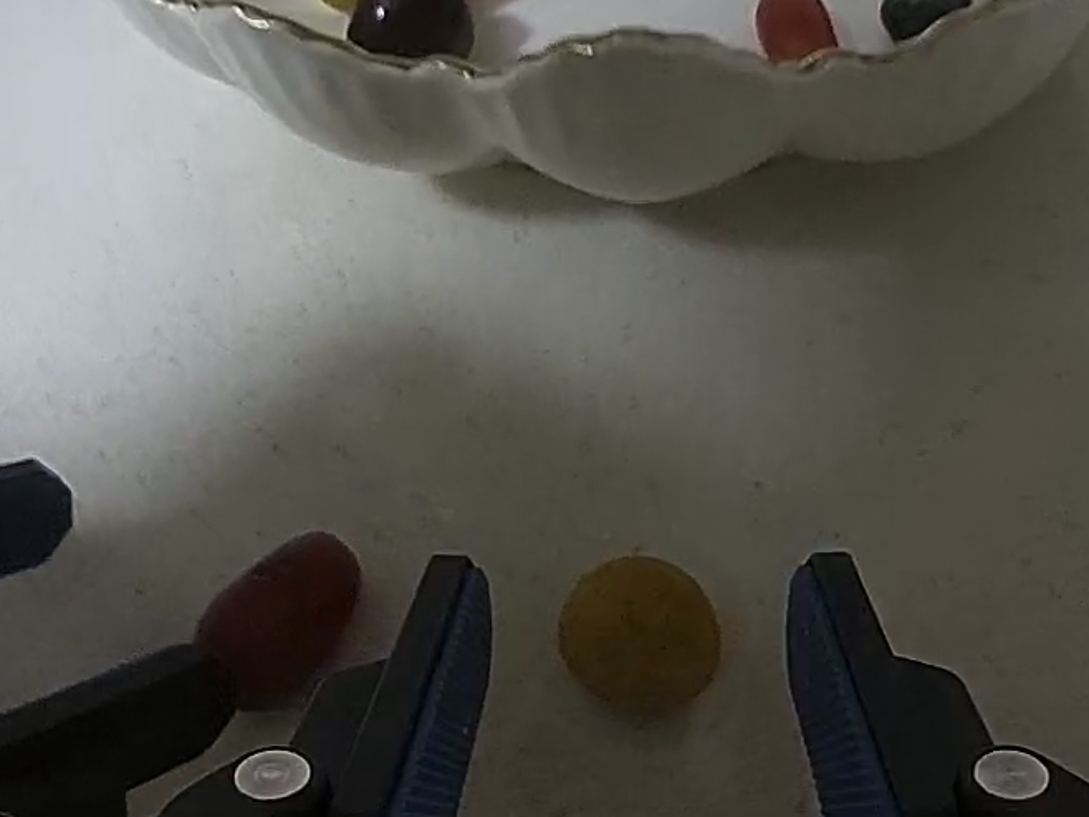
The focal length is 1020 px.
Prompt: If the robot picked up the yellow round fruit at (641, 635), which horizontal direction would it need to carry it to reach the scalloped bowl at (839, 128)?
Response: Right.

Prompt: Assuming the yellow round fruit at (641, 635) stays put, should the scalloped bowl at (839, 128) be carried down or up in the picture to reach it?
Response: Down.

Prompt: Is the yellow round fruit at (641, 635) too wide for fingers limited to a 1 centimeter opening?
Response: Yes.

